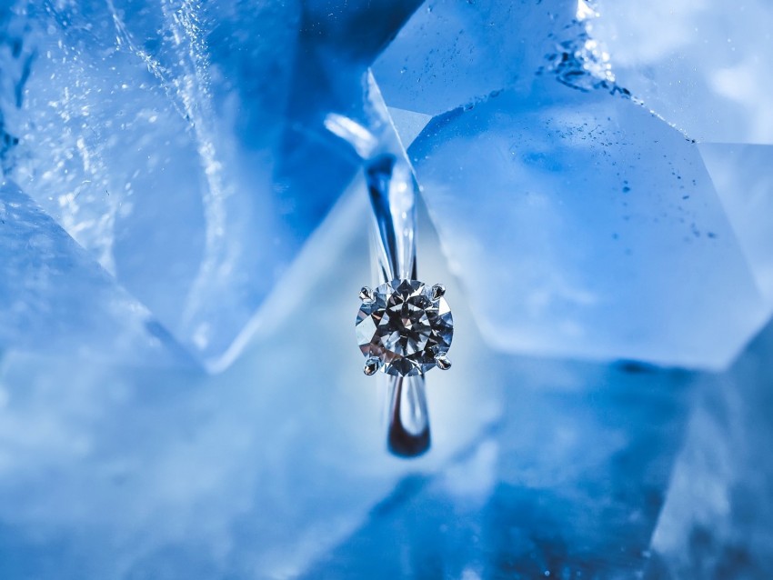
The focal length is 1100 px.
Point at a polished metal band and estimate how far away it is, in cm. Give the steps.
Location: (397, 265)
Edge pixels: (386, 154), (408, 456)
Span in pixels = √((408 - 386)² + (456 - 154)²) = 303 px
Real span ≈ 2.0 cm
Depth = focal length × real span / span in pixels = 1100 × 2.0 / 303 = 7.3 cm
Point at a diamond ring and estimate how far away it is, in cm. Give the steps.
Location: (402, 309)
Edge pixels: (388, 154), (413, 454)
Span in pixels = √((413 - 388)² + (454 - 154)²) = 301 px
Real span ≈ 1.9 cm
Depth = focal length × real span / span in pixels = 1100 × 1.9 / 301 = 6.9 cm
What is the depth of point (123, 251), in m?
0.071
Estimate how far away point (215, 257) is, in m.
0.075
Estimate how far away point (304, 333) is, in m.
0.075
